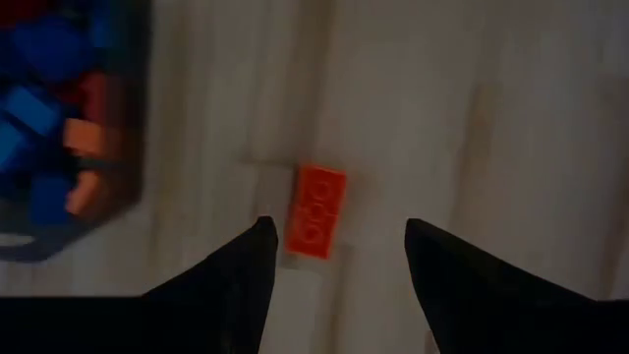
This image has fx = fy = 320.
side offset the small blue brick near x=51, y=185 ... Left by 187mm
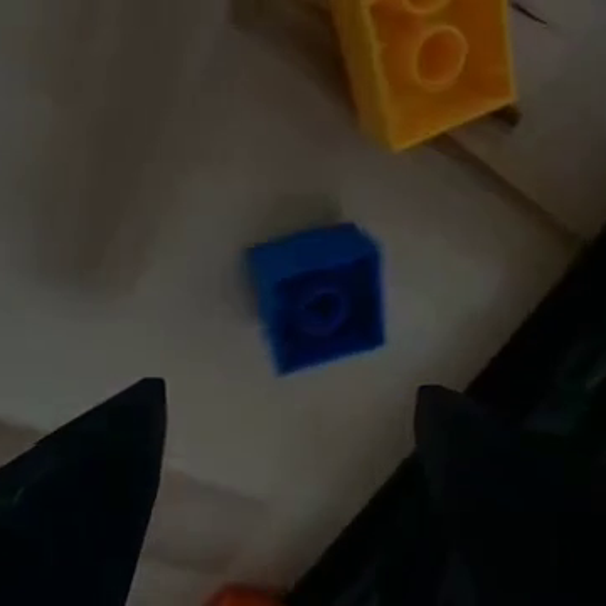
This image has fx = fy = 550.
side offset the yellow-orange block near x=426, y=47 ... Right by 30mm
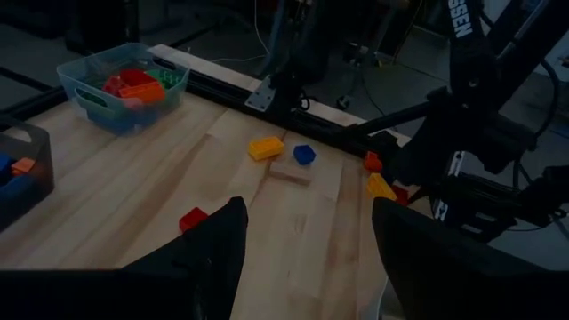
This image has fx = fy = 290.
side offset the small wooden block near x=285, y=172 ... Left by 13mm
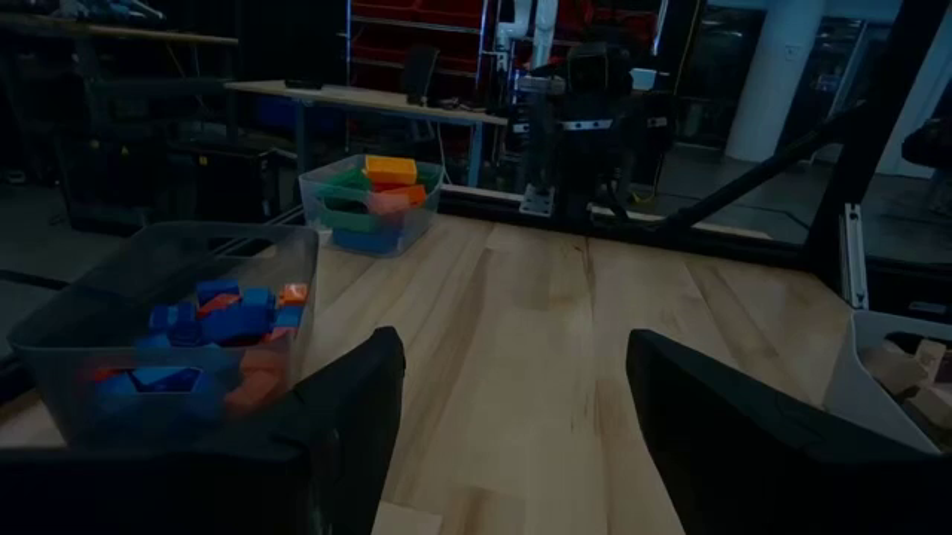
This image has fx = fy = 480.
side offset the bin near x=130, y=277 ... Left by 292mm
